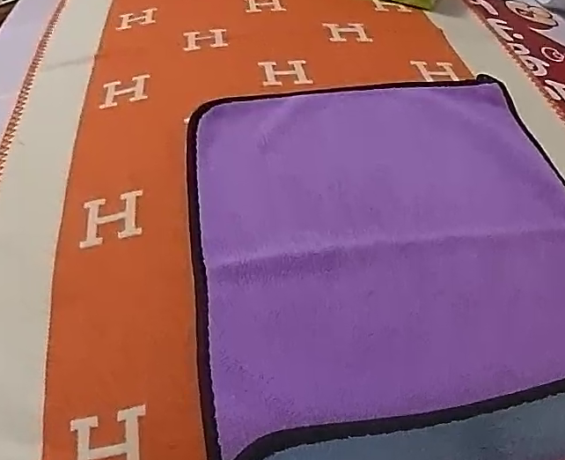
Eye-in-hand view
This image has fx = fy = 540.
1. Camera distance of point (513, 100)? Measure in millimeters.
Close to 482 mm.
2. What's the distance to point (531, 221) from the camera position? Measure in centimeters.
Around 36.5 cm.
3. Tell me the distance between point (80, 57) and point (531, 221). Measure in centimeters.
Around 47.7 cm, point to point.
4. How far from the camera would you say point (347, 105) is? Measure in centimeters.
I'd say 45.1 cm.
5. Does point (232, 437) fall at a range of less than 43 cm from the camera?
yes
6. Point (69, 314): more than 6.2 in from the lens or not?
yes
